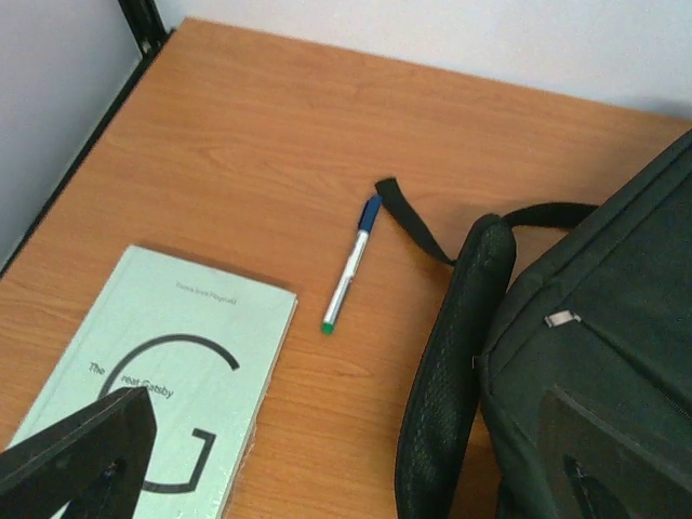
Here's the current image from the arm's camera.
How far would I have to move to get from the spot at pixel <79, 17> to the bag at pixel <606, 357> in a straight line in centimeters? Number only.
58.0

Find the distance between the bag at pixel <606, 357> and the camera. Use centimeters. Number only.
29.1

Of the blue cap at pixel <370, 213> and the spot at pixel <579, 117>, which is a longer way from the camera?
spot at pixel <579, 117>

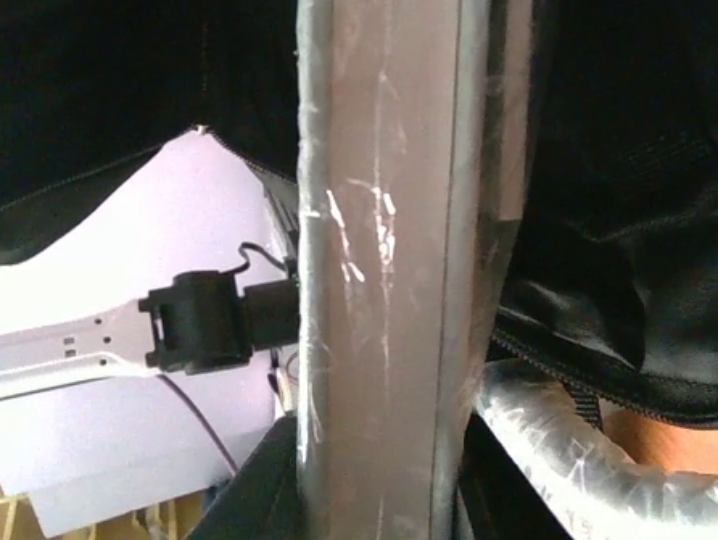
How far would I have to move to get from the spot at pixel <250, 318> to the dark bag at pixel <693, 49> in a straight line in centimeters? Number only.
48.2

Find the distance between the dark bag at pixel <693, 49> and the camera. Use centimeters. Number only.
12.6

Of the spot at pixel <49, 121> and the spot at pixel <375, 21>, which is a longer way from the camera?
spot at pixel <49, 121>

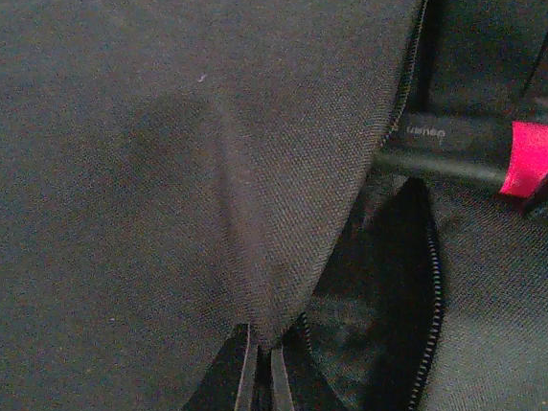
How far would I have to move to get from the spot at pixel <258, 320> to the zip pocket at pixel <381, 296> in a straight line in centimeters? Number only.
5.0

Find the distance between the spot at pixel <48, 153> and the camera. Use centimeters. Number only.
16.5

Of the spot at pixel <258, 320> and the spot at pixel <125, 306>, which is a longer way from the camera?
spot at pixel <125, 306>

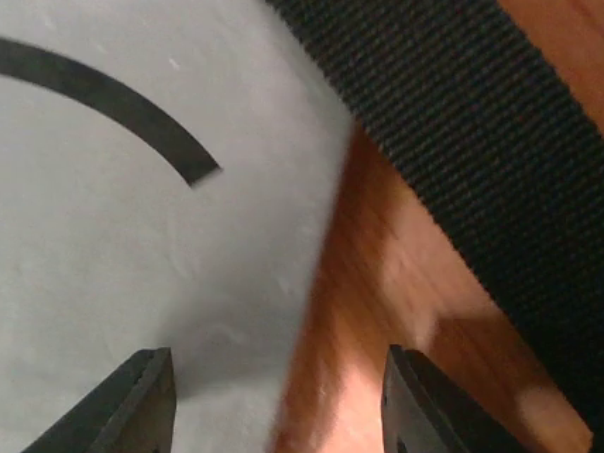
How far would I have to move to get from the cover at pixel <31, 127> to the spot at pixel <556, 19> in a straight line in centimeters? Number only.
8.8

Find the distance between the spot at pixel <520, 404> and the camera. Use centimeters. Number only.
8.9

